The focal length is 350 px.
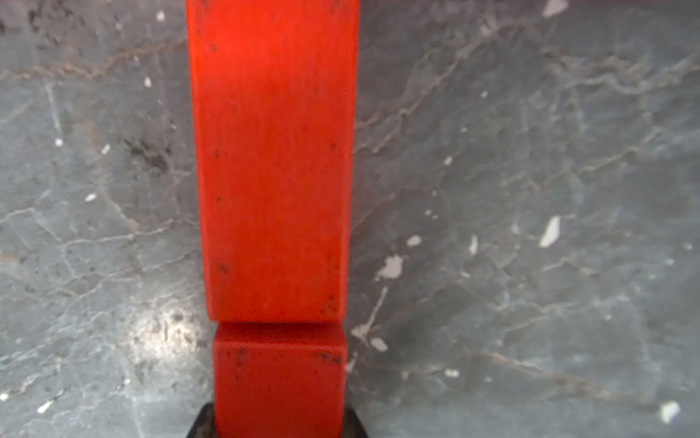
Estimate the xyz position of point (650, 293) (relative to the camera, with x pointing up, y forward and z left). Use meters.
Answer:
(-0.017, 0.104, -0.072)

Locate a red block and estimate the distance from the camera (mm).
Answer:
[279,384], 76 mm

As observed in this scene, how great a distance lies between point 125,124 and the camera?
0.071m

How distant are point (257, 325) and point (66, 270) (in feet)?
0.170

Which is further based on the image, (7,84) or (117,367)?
(117,367)

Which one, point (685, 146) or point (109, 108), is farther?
point (685, 146)

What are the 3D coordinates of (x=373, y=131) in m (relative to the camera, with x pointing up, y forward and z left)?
(0.018, 0.081, -0.004)

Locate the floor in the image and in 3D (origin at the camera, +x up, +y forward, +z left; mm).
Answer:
(16, 180), at (9, 70, 79)

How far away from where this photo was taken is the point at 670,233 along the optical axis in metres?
0.100

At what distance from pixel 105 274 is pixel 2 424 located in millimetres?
59

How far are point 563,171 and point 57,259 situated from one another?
0.404 ft

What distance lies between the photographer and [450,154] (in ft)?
0.281

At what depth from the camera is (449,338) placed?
9.8 centimetres

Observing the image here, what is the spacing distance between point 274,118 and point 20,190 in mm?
66

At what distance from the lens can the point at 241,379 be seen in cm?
7.5

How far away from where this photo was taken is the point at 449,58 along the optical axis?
80mm

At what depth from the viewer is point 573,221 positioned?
0.312 feet

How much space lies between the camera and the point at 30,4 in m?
0.062
